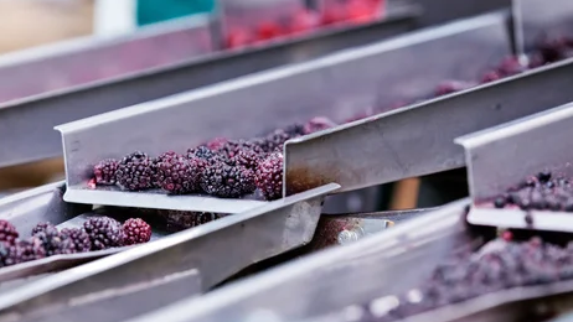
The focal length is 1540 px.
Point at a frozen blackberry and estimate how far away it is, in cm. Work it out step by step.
Pixel: (227, 181)
Edges: (201, 178), (254, 183)
Size in the image = sqrt((254 - 201)^2 + (183 - 178)^2) = 53 px
Real size: about 2.4 cm
Distance from the camera = focal length * real size / size in the image = 1540 * 2.4 / 53 = 69.7 cm
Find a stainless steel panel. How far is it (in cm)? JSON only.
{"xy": [99, 98], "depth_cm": 80.8}
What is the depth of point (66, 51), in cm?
90.2
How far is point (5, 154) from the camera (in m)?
0.781
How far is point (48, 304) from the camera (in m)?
0.604
